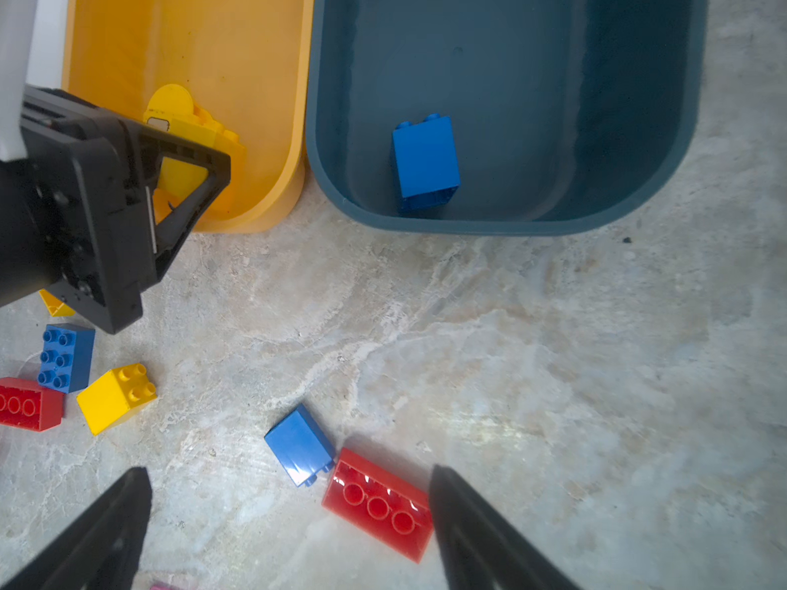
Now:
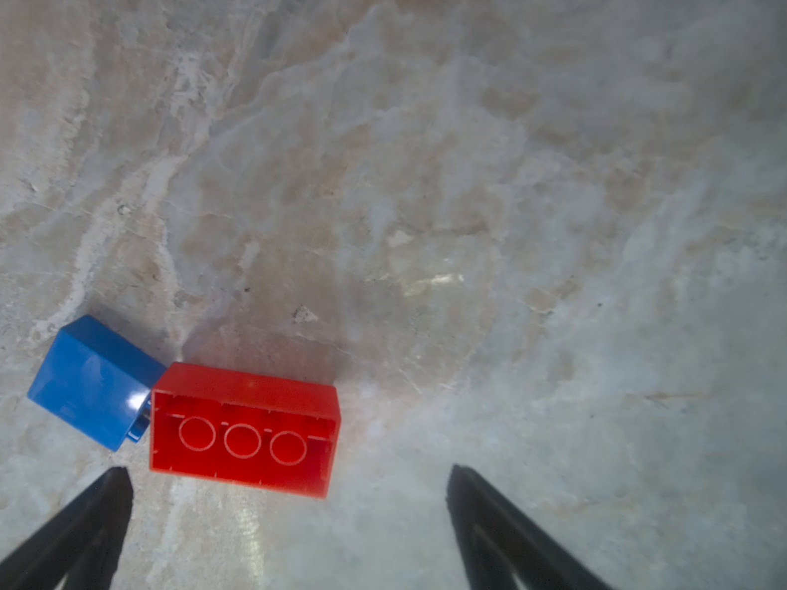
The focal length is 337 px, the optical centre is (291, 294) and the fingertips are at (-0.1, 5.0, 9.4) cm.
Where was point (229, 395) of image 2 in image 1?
[378, 478]
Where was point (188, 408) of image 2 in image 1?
[353, 477]
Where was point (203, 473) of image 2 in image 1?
[349, 519]
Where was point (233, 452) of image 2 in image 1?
[370, 512]
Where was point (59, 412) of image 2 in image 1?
[276, 454]
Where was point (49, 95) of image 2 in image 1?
[324, 299]
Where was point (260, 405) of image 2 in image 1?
[394, 490]
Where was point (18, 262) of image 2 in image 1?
[276, 365]
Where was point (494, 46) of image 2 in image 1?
[557, 344]
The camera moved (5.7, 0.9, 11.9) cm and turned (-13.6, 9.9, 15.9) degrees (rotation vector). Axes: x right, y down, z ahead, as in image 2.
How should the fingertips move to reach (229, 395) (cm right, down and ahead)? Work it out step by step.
In image 1: (378, 478)
Lens distortion: small
With the camera's turn undone = (378, 478) rotated by (13.6, -9.9, -15.9) degrees = (345, 362)
Disparity in x = 345 - 229 = 116 px
Pixels from centre = 345 - 291 = 54 px
Depth = (focal length * move right - pixels from centre * move ahead) / disparity = (337 * 5.7 - 54 * 11.9) / 116 = (1920.9 - 642.6) / 116 = 1278.3 / 116 = 11.0 cm
Right of the camera ~ -2.0 cm
Down from the camera ~ 3.1 cm
From the fingertips = (right, down, depth) - fingertips = (-2.0, 3.1, 11.0) - (-0.1, 5.0, 9.4) = (-1.9, -1.9, 1.6) cm
If I closed now, would that point be between the fingertips? no
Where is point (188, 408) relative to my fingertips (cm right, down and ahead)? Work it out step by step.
In image 1: (353, 477)
Lens distortion: small
With the camera's turn undone = (353, 477) rotated by (13.6, -9.9, -15.9) degrees = (324, 368)
Disparity in x = 324 - 188 = 136 px
Pixels from centre = 324 - 291 = 33 px
Depth = (focal length * move right - pixels from centre * move ahead) / disparity = (337 * 5.7 - 33 * 11.9) / 136 = (1920.9 - 392.7) / 136 = 1528.2 / 136 = 11.2 cm
Right of the camera ~ -3.4 cm
Down from the camera ~ 3.6 cm
From the fingertips = (right, down, depth) - fingertips = (-3.4, 3.6, 11.2) - (-0.1, 5.0, 9.4) = (-3.3, -1.4, 1.8) cm
If I closed now, would that point be between the fingertips? no
